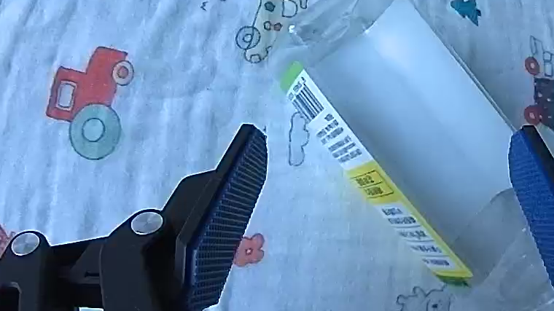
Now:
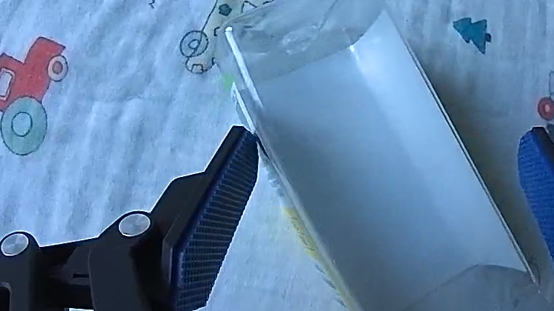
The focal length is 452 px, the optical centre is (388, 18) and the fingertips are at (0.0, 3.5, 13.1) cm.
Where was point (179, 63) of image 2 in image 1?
[238, 55]
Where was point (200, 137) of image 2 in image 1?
[267, 116]
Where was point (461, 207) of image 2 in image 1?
[484, 147]
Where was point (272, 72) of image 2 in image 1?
[318, 56]
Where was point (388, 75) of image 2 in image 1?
[411, 49]
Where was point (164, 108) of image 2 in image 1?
[231, 95]
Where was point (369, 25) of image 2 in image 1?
[382, 12]
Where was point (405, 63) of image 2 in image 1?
[426, 35]
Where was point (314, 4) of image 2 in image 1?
out of view
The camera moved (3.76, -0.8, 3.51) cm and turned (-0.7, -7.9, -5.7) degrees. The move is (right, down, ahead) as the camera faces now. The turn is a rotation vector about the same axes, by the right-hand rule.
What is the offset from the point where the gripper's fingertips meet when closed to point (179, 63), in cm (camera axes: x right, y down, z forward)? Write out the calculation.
Same point in image 1: (238, 55)
Lens distortion: too large to triangulate
Depth by eye ~ 15.0 cm
Right of the camera ~ -7.5 cm
Down from the camera ~ 1.6 cm
From the fingertips = (right, down, depth) - fingertips = (-7.5, 1.6, 15.0) - (0.0, 3.5, 13.1) = (-7.5, -1.9, 1.9) cm
Between the fingers? no
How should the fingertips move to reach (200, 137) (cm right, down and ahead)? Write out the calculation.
Same point in image 1: (267, 116)
Lens distortion: too large to triangulate
Depth by eye ~ 14.2 cm
Right of the camera ~ -6.5 cm
Down from the camera ~ 4.1 cm
From the fingertips = (right, down, depth) - fingertips = (-6.5, 4.1, 14.2) - (0.0, 3.5, 13.1) = (-6.5, 0.6, 1.1) cm
Between the fingers? no
